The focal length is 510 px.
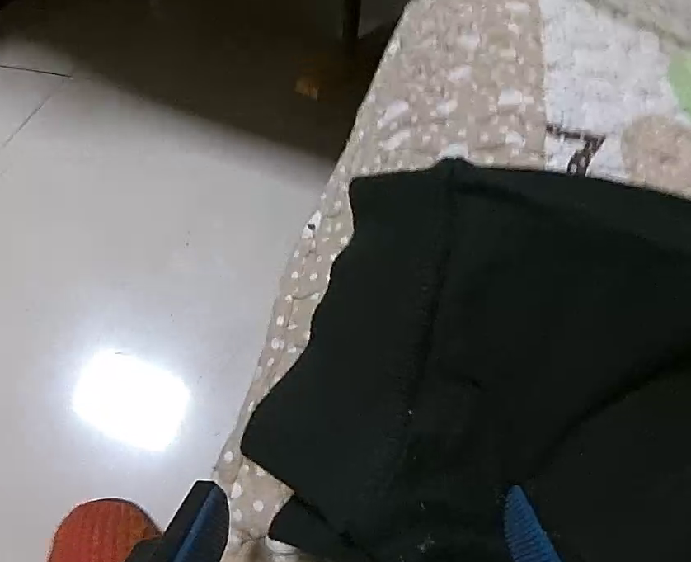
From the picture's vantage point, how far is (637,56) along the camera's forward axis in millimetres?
217

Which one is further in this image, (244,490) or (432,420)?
(244,490)

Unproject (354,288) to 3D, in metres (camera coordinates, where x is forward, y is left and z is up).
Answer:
(0.143, -0.003, -0.002)

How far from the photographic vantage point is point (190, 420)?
44.0 cm

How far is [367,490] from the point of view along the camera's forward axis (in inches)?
4.46

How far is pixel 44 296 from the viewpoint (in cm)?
47.3

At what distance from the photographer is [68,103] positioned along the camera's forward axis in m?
0.606

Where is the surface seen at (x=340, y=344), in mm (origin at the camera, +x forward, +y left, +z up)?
(135, 1, -17)

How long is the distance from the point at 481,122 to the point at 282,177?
415mm

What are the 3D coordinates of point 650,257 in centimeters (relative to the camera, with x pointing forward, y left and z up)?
(13.4, -9.1, 1.0)

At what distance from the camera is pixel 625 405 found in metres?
0.125

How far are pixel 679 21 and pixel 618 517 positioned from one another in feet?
1.046

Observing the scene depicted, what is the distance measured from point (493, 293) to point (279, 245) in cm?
42.2

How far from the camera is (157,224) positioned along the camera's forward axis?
53.3cm

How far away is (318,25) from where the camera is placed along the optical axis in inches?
29.30

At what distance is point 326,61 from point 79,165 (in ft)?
1.058

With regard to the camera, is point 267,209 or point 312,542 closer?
point 312,542

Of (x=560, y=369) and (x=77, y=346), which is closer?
(x=560, y=369)

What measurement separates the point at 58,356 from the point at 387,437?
1.455 feet

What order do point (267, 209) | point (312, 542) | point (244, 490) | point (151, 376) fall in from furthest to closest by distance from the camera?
point (267, 209), point (151, 376), point (244, 490), point (312, 542)

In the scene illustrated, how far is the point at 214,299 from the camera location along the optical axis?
0.501 metres

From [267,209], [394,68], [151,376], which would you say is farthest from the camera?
[267,209]

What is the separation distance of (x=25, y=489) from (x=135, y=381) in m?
0.156
